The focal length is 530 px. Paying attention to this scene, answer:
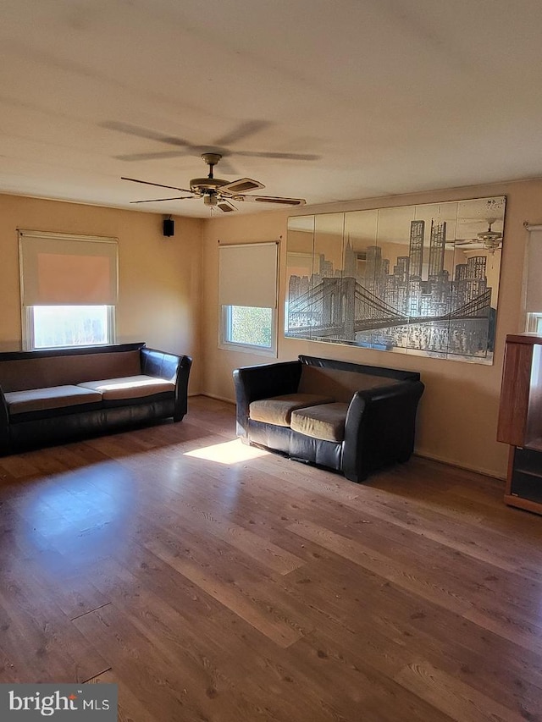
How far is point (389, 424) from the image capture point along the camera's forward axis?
4.29m

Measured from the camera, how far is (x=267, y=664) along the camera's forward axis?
2148 millimetres

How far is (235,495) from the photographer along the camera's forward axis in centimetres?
384

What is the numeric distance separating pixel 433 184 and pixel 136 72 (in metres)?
2.86

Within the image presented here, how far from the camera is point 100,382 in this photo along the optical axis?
552cm

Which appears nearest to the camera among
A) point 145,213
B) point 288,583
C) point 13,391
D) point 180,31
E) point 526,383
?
point 180,31

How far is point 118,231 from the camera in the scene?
6086mm

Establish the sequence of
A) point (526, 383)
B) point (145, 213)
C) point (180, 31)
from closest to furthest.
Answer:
point (180, 31) → point (526, 383) → point (145, 213)

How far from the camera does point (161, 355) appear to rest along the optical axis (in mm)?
5918

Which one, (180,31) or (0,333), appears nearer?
(180,31)

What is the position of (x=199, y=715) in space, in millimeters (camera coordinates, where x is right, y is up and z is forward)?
(-256, -1272, 1884)

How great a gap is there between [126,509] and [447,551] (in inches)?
81.8

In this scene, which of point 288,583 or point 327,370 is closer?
point 288,583

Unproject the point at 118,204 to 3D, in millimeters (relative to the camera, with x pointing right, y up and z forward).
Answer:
(-1683, 1725, 5789)

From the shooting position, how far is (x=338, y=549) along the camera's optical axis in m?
3.10

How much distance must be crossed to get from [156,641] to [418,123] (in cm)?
276

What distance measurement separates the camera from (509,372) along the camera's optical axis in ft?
12.0

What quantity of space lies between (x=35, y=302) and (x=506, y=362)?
4.54 metres

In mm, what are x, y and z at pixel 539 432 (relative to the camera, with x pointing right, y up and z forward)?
(1955, -523, 3822)

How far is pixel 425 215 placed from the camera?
4574 millimetres

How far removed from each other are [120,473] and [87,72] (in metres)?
2.98

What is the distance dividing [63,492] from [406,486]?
2.59 m

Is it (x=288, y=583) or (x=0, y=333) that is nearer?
(x=288, y=583)
